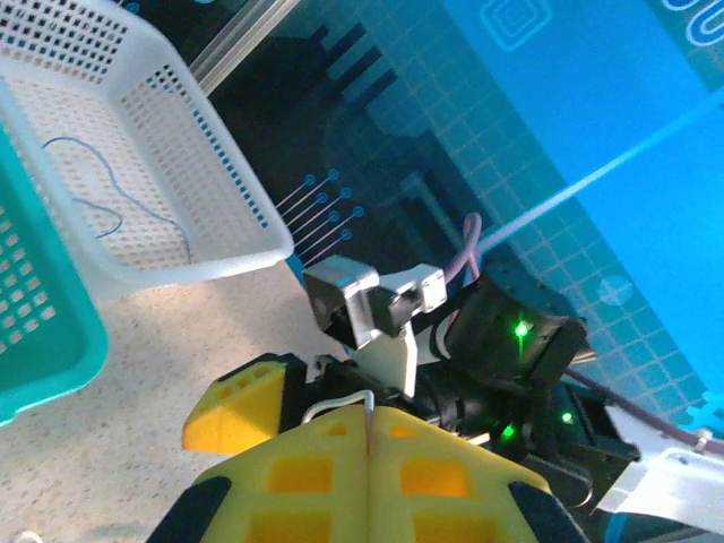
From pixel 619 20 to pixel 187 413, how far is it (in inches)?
26.98

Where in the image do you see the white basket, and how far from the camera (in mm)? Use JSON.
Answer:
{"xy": [225, 216], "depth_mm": 535}

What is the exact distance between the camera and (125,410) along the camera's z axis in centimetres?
36.0

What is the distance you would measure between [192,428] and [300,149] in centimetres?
58.3

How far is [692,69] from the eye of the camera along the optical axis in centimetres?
54.2

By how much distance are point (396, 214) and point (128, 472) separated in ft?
1.635

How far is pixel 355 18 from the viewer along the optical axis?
0.665 m

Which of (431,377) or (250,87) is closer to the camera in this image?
(431,377)

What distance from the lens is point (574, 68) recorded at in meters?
0.584

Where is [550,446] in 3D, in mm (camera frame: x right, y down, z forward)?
(111, 103, 257)

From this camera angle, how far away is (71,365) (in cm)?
24.0

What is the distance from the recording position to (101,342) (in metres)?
0.259

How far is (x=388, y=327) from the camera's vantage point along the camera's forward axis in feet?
0.702

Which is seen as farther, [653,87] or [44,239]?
[653,87]

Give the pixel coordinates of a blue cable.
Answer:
[113, 181]

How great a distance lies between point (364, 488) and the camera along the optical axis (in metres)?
0.061

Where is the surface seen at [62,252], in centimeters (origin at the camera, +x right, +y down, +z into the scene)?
(-18.5, -1.1, 26.9)

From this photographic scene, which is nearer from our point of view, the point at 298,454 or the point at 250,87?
the point at 298,454

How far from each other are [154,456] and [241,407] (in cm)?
17.8
